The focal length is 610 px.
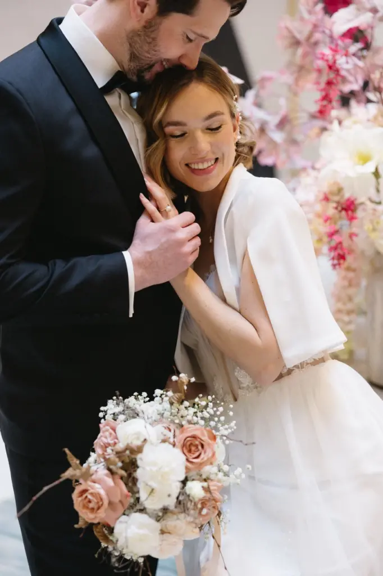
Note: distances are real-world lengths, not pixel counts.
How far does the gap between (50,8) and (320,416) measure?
2283 mm

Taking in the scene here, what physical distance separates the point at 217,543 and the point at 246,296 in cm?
52

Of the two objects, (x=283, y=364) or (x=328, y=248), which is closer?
(x=283, y=364)

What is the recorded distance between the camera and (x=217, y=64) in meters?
1.41

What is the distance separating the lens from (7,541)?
2025mm

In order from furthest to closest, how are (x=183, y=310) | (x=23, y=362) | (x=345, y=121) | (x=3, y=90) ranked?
(x=345, y=121), (x=183, y=310), (x=23, y=362), (x=3, y=90)

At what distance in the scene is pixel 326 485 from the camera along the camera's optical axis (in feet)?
4.66

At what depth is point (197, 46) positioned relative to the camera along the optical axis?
130cm

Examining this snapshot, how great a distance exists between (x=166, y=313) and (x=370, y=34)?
4.12 feet

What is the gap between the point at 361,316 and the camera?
9.00ft

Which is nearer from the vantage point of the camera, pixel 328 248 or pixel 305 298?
pixel 305 298

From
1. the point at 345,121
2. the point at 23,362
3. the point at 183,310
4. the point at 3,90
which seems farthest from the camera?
the point at 345,121

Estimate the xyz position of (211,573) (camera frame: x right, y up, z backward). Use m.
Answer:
(0.04, -0.59, -1.25)

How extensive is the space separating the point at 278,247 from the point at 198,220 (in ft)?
1.00

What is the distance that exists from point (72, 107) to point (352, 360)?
1807 mm

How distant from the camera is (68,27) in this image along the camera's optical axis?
1255 millimetres

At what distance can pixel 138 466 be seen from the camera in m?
0.99

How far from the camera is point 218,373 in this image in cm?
155

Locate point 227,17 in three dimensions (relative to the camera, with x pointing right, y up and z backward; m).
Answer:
(0.08, 0.57, -1.28)

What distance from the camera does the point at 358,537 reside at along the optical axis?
136cm

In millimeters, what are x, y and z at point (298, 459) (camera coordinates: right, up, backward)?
(252, -402, -1432)

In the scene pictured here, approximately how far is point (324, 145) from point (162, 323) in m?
0.93
